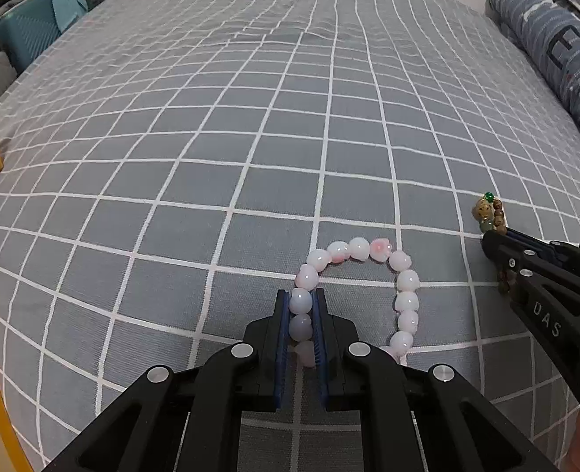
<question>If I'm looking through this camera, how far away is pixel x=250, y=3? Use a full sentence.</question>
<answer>The camera sees pixel x=250, y=3 at a depth of 17.3 inches.</answer>
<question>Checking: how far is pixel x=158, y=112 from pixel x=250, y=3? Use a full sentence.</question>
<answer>distance from pixel x=158, y=112 to pixel x=250, y=3 is roughly 18.4 inches</answer>
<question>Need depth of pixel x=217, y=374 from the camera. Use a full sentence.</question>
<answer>Measured from the camera, pixel x=217, y=374 is 2.5 inches away.</answer>
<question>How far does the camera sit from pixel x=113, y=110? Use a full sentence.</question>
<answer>In camera coordinates, pixel x=113, y=110 has a depth of 8.7 inches.</answer>
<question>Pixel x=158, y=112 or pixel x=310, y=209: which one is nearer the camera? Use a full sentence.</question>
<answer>Of the two, pixel x=158, y=112 and pixel x=310, y=209, the one nearest the camera is pixel x=310, y=209.</answer>
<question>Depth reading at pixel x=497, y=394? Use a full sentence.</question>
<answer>The depth of pixel x=497, y=394 is 3.9 inches.</answer>
